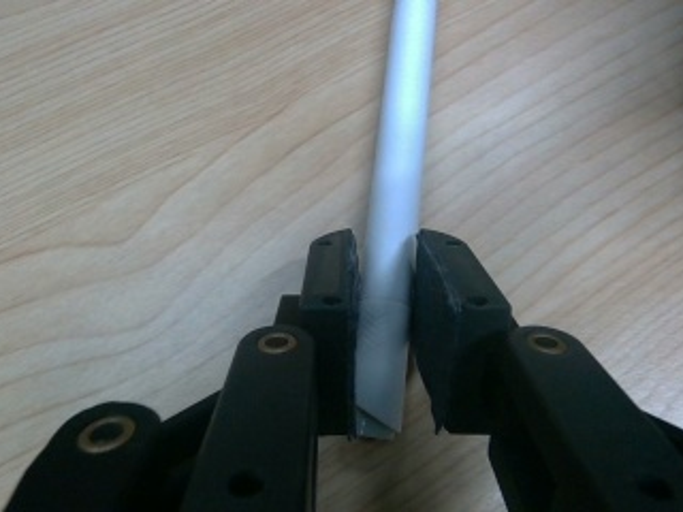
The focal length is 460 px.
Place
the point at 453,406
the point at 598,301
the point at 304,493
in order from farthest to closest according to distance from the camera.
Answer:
the point at 598,301 → the point at 453,406 → the point at 304,493

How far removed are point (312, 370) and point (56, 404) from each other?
8.1 centimetres

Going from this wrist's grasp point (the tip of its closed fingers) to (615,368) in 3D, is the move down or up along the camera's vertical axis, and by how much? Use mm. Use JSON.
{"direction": "down", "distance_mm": 18}

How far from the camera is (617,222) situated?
0.12m

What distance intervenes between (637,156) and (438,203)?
2.16 inches

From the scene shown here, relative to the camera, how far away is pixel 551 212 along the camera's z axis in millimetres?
119

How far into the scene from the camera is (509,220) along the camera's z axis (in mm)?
119

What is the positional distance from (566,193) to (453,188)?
29 millimetres

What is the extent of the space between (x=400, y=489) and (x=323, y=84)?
0.366 feet

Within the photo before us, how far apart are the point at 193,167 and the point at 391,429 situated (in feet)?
0.29

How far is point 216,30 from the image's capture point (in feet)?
0.50

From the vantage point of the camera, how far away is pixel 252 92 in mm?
141

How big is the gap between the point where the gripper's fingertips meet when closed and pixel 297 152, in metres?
0.05

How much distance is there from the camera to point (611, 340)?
10.7cm

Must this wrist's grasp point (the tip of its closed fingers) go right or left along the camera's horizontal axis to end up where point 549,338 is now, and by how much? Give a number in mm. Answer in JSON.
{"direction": "right", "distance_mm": 22}

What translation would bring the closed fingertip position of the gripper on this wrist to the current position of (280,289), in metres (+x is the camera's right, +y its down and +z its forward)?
(-0.025, 0.001, 0.004)

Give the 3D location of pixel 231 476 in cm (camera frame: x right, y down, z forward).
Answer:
(-1.2, 2.4, 5.0)

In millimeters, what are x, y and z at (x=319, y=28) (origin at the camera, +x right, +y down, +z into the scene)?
(-7, -73, 148)

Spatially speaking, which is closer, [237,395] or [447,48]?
[237,395]

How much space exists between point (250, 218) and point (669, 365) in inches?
4.20

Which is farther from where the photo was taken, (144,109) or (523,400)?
(144,109)

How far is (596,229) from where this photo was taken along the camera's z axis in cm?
11.6

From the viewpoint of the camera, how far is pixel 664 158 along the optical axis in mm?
122

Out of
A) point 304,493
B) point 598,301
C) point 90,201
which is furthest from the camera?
point 90,201

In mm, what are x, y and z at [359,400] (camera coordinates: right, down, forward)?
(3, 28, 89)

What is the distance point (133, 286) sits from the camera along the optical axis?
121 mm
